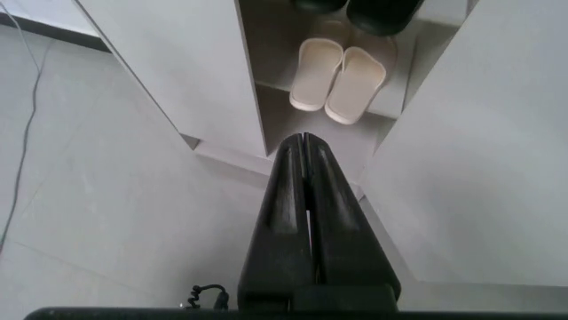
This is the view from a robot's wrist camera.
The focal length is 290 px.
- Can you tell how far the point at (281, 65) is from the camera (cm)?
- Around 60.7 cm.
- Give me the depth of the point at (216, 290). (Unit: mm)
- Around 788 mm.
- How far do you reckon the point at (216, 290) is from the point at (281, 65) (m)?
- Around 0.609 m.
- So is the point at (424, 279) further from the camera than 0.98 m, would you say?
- No.
